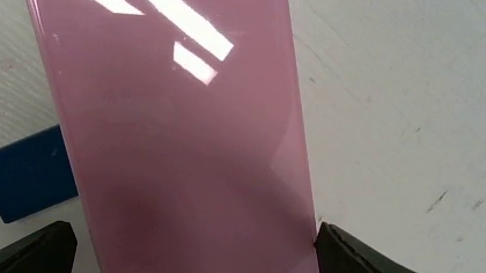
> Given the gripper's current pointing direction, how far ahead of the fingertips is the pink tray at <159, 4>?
Approximately 0.034 m
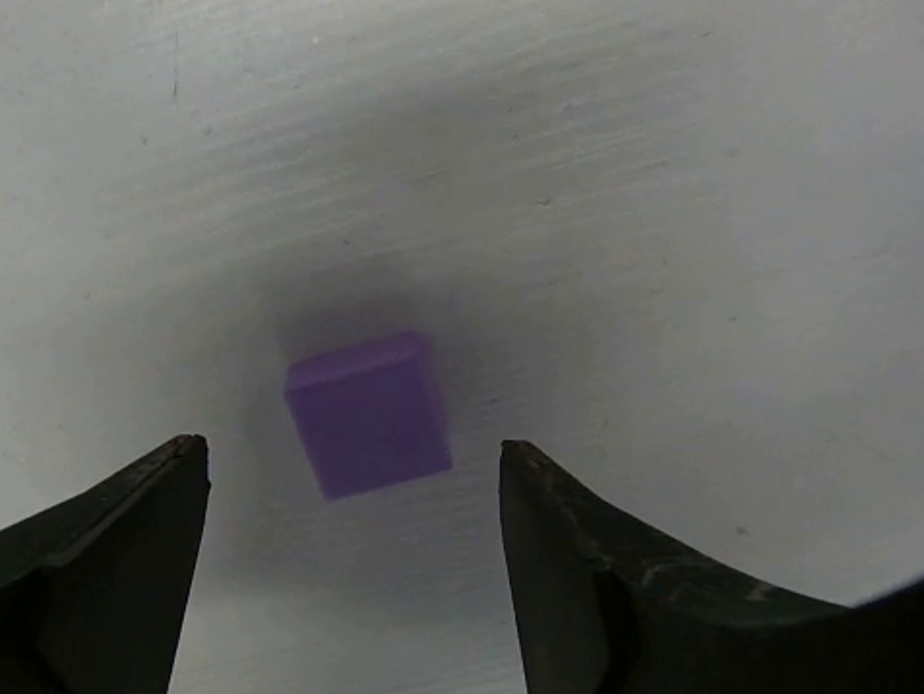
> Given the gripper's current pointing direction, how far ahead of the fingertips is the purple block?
Approximately 0.015 m
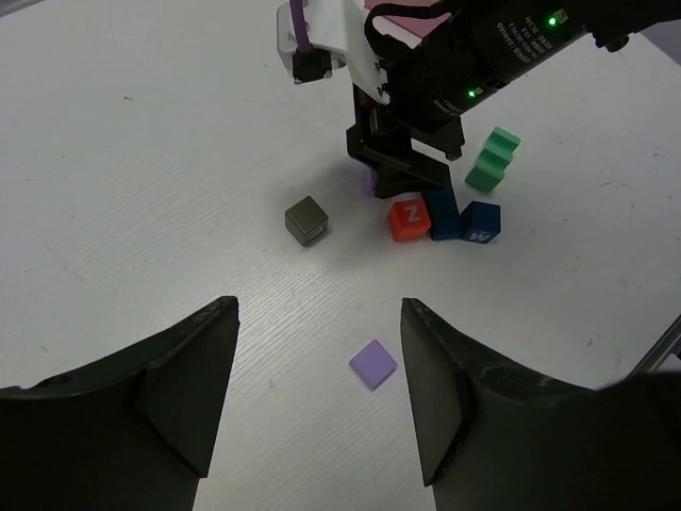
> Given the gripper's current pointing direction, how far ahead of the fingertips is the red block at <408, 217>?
Approximately 0.194 m
